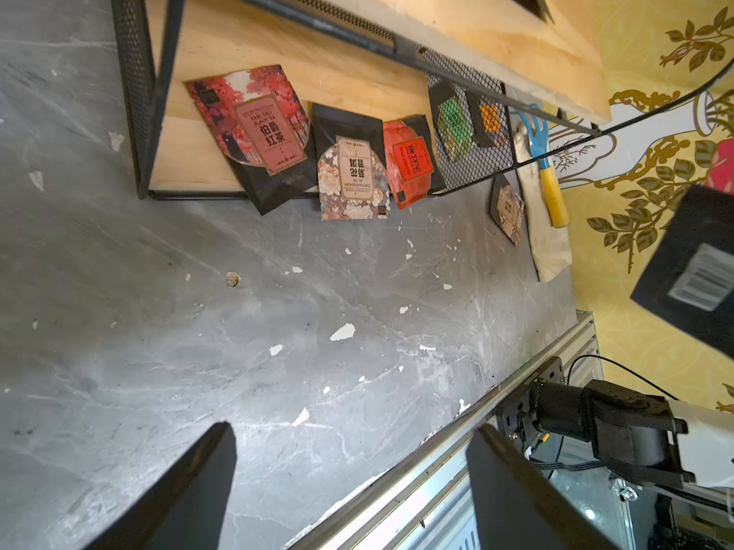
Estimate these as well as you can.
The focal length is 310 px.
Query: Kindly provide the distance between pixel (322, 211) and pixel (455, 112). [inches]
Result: Measured in 3D, the distance from pixel (322, 211) to pixel (455, 112) is 10.5 in.
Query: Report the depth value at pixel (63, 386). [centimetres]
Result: Pixel (63, 386) lies at roughly 15.2 cm from the camera.
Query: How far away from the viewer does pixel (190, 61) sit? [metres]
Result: The camera is separated from pixel (190, 61) by 0.191 m.
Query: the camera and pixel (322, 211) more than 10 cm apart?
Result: Yes.
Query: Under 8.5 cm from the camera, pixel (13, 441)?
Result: No.
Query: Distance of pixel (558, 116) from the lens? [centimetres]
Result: The camera is separated from pixel (558, 116) by 20.2 cm.
